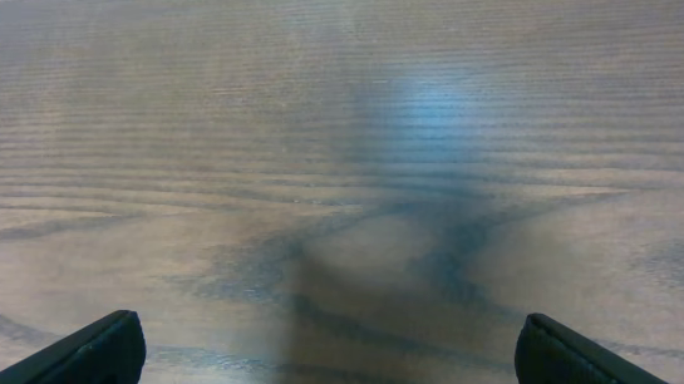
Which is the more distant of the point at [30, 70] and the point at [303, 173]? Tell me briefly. I think the point at [30, 70].
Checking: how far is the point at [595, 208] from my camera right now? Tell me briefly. 20.2 cm, roughly.
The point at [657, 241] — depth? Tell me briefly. I'd estimate 19.3 cm.
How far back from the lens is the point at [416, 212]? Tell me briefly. Looks like 20.7 cm.
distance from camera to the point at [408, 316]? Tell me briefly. Somewhere near 18.7 cm.
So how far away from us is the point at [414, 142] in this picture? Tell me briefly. That's 22.3 cm.
